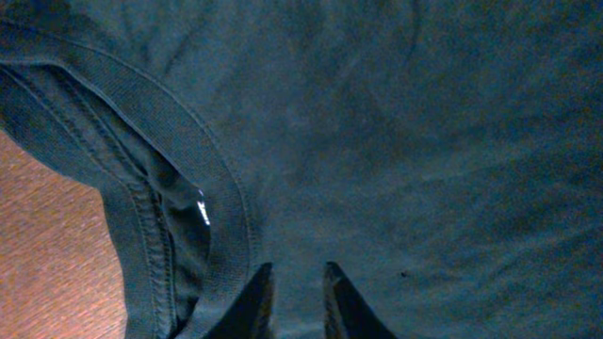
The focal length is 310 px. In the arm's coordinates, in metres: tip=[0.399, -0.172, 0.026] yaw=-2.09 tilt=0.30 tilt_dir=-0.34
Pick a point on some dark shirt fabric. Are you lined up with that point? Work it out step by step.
Dark shirt fabric: pixel (373, 128)
Going straight down, the gripper lands at: (304, 237)
Error right in the picture: about 0.027 m
Error up in the picture: about 0.046 m
Picture right, in the arm's axes = (cos(yaw), sin(yaw)) = (cos(-2.09), sin(-2.09)) = (-0.496, -0.868)
Picture up, in the arm's axes = (-sin(yaw), cos(yaw)) = (0.868, -0.496)
Move = error right * picture right + error up * picture up = 0.027 * (-0.496, -0.868) + 0.046 * (0.868, -0.496) = (0.027, -0.046) m
Goal = tip + move = (0.399, -0.172) + (0.027, -0.046) = (0.426, -0.218) m
Length of the move = sqrt(0.027^2 + (-0.046)^2) = 0.053 m
Lined up (within 0.02 m)? 0.053 >= 0.02, so no
